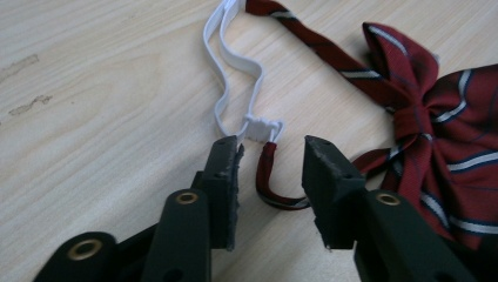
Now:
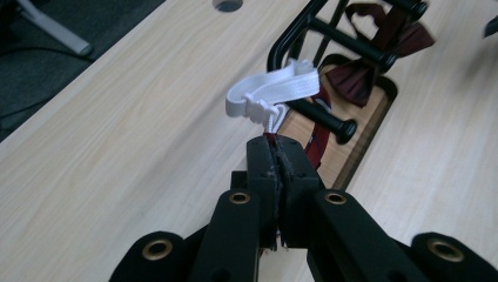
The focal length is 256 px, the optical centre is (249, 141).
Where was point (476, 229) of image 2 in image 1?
out of view
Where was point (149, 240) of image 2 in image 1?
on the gripper
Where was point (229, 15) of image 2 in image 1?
out of view
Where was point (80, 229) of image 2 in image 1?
out of view
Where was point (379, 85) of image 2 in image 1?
out of view
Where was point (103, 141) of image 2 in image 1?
out of view
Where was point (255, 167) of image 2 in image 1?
on the gripper
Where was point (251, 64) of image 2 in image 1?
out of view
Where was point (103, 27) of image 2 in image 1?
out of view
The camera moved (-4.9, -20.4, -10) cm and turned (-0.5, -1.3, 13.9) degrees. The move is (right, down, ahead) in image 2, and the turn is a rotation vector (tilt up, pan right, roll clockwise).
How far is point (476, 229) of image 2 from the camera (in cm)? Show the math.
In image 1: out of view, so can't triangulate
Estimated depth ≈ 27.5 cm
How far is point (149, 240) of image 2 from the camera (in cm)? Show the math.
In image 1: it moves with the camera, so can't triangulate
Estimated depth ≈ 5.9 cm
